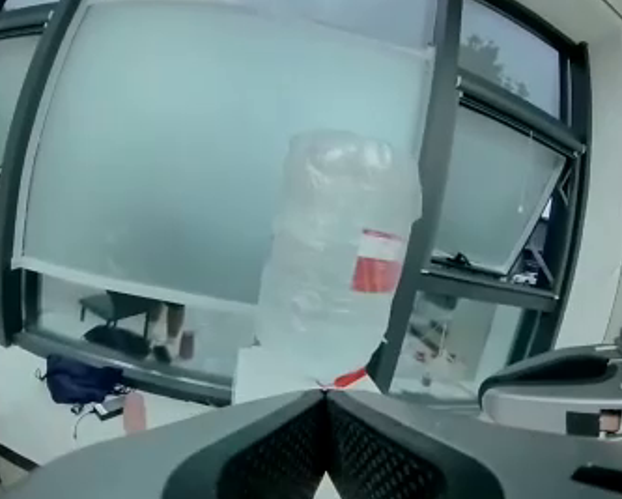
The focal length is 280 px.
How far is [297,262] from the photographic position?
0.466 m

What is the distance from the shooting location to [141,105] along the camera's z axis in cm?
90.6

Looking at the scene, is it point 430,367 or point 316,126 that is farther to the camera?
point 430,367

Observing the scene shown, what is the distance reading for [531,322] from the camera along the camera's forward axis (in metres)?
1.314

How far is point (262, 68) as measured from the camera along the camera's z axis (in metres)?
0.949

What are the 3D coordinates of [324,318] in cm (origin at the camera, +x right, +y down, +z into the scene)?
(2.2, 12.0, 47.6)

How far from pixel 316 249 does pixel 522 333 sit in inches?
62.52

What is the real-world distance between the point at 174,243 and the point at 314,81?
801 millimetres

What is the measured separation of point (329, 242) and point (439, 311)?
3.426 feet

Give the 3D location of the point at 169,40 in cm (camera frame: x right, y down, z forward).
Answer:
(-55.5, -80.2, 88.4)

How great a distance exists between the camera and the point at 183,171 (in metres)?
0.959

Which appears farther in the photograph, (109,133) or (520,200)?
(520,200)

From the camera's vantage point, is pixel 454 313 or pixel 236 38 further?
pixel 454 313

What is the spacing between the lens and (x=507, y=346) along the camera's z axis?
1.380 metres

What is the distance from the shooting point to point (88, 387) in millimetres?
825

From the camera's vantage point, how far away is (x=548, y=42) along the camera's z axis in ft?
3.656

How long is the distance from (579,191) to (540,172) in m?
0.320
